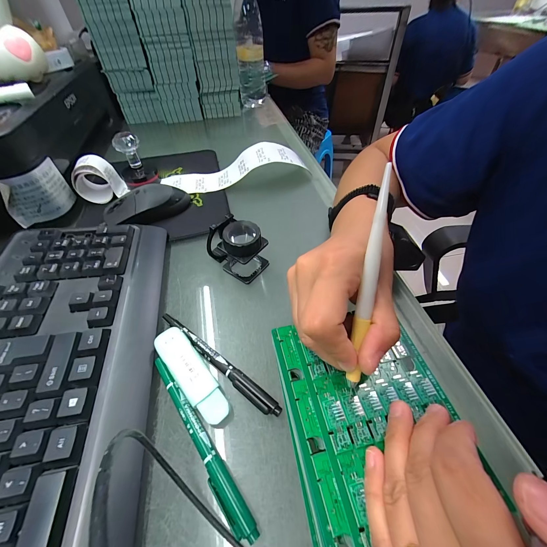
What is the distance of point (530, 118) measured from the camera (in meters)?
0.197

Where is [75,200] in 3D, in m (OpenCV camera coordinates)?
(-0.288, -0.106, 0.368)

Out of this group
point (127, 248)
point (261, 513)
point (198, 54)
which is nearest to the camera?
point (261, 513)

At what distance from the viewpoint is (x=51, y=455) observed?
156 millimetres

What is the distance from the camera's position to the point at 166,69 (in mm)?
524

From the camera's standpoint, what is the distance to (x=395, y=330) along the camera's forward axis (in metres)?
0.150

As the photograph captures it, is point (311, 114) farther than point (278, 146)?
Yes

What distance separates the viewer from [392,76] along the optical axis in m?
1.327

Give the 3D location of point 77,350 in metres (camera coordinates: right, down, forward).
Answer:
(-0.155, 0.061, 0.200)

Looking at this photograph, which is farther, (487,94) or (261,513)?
(487,94)

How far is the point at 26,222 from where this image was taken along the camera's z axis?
0.324 meters

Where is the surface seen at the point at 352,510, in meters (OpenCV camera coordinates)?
(0.042, 0.126, 0.135)

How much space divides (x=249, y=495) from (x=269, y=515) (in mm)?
16

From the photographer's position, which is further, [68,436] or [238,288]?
[238,288]

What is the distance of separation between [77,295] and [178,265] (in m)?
0.101

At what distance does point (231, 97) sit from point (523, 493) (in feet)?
2.310

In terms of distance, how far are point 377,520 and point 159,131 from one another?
74.4 cm

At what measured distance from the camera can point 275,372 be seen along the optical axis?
0.215 metres

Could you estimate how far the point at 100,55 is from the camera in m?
0.517

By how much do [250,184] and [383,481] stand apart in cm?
37.5

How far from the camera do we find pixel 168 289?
28.0cm

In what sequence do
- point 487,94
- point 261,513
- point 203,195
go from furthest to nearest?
point 203,195, point 487,94, point 261,513

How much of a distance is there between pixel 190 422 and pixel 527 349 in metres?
0.261
